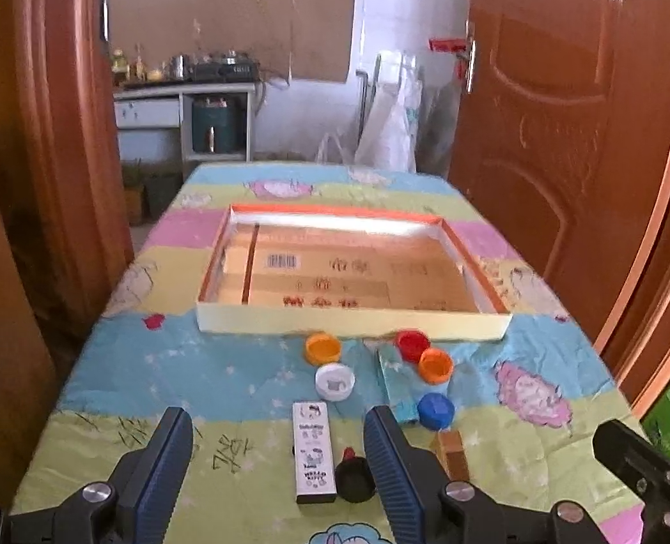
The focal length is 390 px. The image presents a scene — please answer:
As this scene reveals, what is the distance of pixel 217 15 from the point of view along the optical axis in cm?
181.6

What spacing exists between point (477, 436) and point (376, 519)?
107 mm

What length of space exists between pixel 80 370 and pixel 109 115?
0.858ft

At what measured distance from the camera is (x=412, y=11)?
1940 millimetres

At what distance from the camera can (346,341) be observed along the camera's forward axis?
1.134ft

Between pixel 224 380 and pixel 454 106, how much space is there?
5.856 ft

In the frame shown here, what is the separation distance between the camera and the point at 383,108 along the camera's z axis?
1.67 meters

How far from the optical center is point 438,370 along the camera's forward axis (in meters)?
0.32

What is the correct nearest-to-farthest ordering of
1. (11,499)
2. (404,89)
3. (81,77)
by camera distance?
1. (11,499)
2. (81,77)
3. (404,89)

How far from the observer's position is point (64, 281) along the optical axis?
0.937 feet

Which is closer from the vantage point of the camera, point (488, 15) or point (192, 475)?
point (192, 475)

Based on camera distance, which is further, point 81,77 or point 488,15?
point 488,15

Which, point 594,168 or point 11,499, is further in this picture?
point 594,168

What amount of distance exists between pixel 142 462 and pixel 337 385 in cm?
22.9

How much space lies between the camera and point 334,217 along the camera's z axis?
531 mm

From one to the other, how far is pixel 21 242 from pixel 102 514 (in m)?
0.30

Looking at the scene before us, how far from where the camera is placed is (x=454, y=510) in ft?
0.23

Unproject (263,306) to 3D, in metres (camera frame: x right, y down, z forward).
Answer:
(-0.060, 0.029, 0.324)

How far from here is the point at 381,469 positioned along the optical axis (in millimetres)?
98

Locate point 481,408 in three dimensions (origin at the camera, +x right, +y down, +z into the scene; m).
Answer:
(0.123, 0.108, 0.293)

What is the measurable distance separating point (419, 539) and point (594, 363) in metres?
0.41

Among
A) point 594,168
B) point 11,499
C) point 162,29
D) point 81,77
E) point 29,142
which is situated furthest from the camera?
point 162,29

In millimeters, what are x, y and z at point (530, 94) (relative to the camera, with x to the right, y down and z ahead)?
(503, -454, 830)
